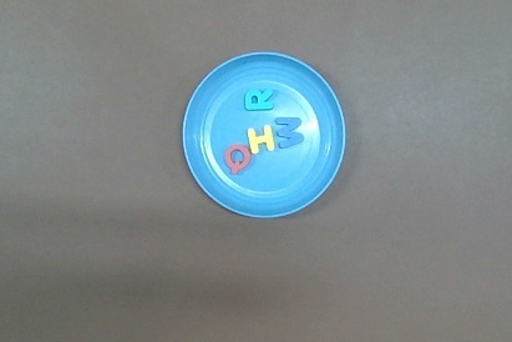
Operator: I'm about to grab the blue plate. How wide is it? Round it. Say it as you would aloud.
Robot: eight inches
